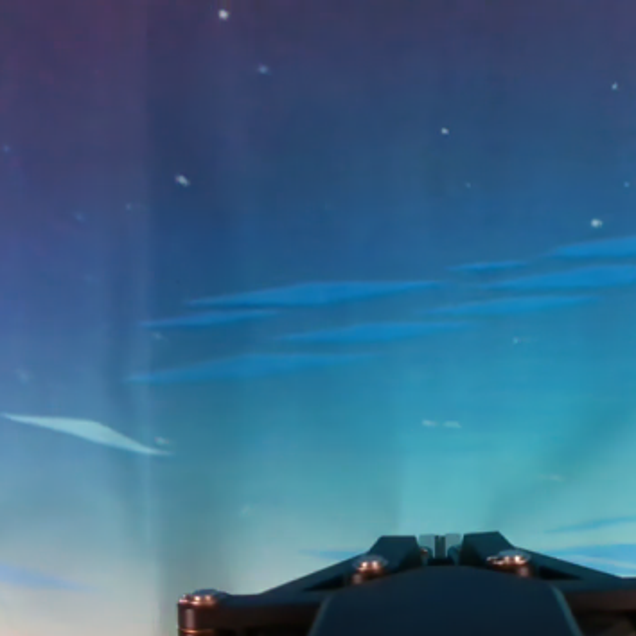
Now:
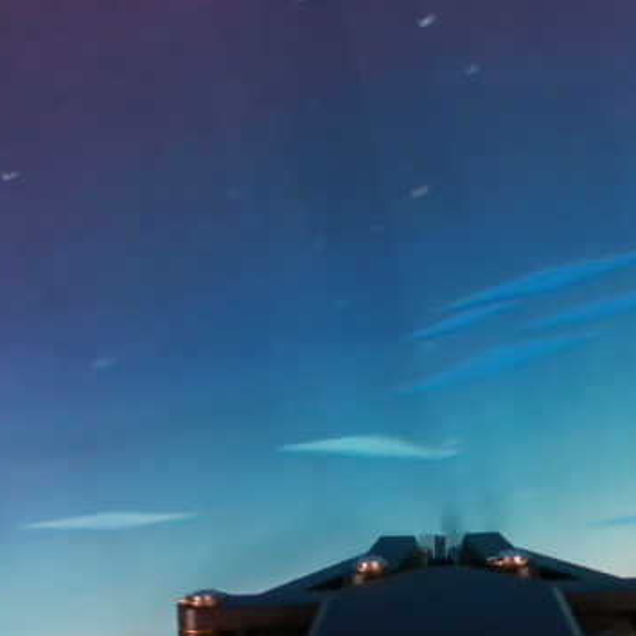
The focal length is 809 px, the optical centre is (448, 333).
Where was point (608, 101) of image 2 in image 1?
[390, 130]
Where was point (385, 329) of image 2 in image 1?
[130, 315]
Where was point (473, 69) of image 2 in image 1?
[259, 73]
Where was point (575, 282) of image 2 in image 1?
[332, 304]
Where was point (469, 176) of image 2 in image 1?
[240, 179]
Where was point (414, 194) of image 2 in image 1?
[180, 186]
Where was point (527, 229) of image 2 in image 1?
[290, 241]
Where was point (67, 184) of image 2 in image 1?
out of view
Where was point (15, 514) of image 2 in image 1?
out of view
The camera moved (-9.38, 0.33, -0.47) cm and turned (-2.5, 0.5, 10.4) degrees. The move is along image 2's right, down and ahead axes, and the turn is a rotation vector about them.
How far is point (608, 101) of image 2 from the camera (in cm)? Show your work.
Match in image 1: (390, 130)
Lens distortion: small
Without the rotation = (390, 130) rotated by (2.5, -0.5, -10.4) degrees = (343, 107)
Disparity in x = 343 − 608 = -265 px
Pixels from centre = 343 − 448 = -105 px
Depth = (focal length × move right − pixels from centre × move ahead) / disparity = (809 × (-9.38) − (-105) × (-0.47)) / (-265) = (-7588.42 − 49.35) / (-265) = -7637.77 / (-265) = 28.8 cm
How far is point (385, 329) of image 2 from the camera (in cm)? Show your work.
Match in image 1: (130, 315)
Lens distortion: small
Without the rotation = (130, 315) rotated by (2.5, -0.5, -10.4) degrees = (121, 338)
Disparity in x = 121 − 385 = -264 px
Pixels from centre = 121 − 448 = -327 px
Depth = (focal length × move right − pixels from centre × move ahead) / disparity = (809 × (-9.38) − (-327) × (-0.47)) / (-264) = (-7588.42 − 153.69) / (-264) = -7742.11 / (-264) = 29.3 cm
